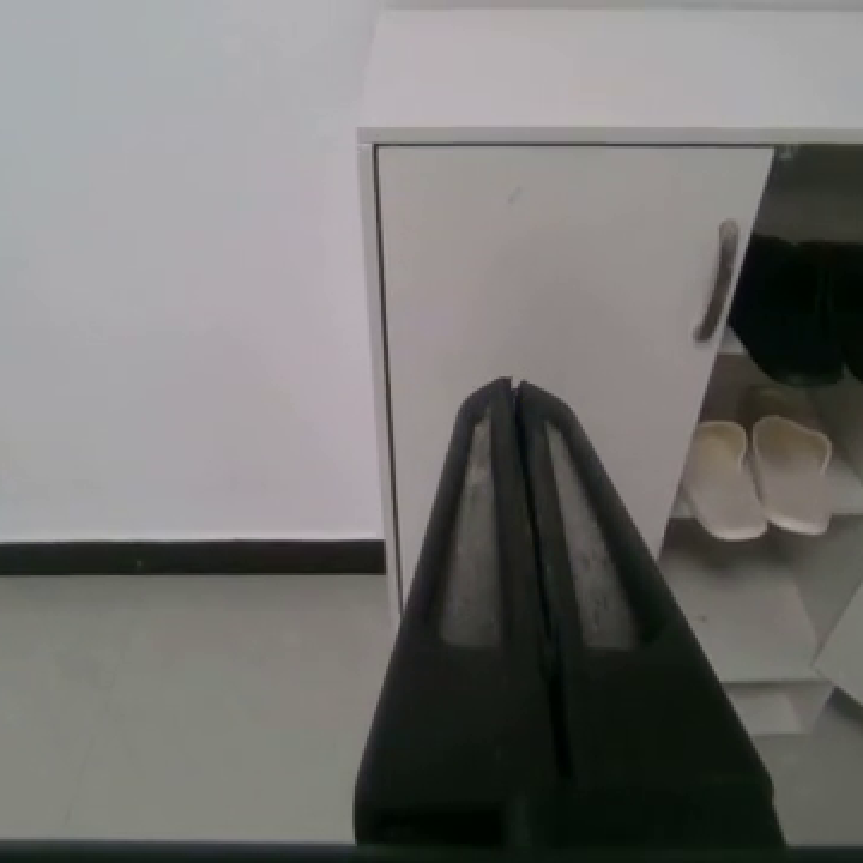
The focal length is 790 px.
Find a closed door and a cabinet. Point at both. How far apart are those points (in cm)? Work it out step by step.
Closed door: at (550, 336), depth ≈ 52.5 cm
Cabinet: at (763, 73), depth ≈ 50.2 cm
Difference across the image ≈ 21.3 cm
Depth difference = 52.5 − 50.2 = 2.3 cm
Distance = √(difference across the image² + depth difference²) = √(21.3² + 2.3²) = 21.4 cm
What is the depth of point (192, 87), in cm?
67.2
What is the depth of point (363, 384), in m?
0.880
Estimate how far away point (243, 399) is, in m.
0.900
